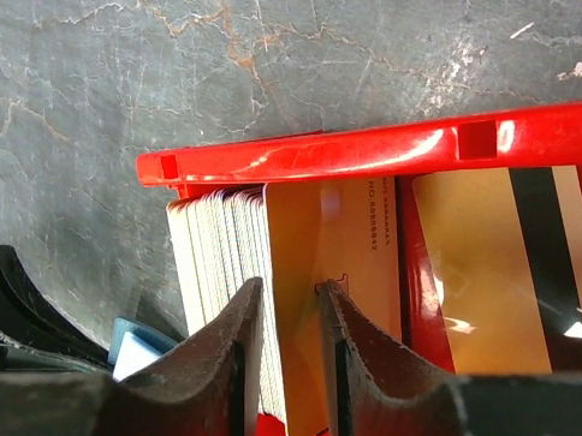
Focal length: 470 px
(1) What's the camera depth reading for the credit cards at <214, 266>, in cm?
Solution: 15 cm.
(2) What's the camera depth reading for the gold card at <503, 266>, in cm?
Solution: 15 cm.
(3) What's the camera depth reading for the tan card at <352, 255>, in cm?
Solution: 15 cm.
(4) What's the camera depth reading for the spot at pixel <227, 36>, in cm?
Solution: 22 cm.
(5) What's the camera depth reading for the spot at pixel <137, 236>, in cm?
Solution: 30 cm.
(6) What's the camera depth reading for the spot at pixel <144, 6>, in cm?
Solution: 25 cm.
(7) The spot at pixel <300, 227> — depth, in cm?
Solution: 14 cm.
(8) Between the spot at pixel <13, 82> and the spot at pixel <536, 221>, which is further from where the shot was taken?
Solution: The spot at pixel <13, 82>.
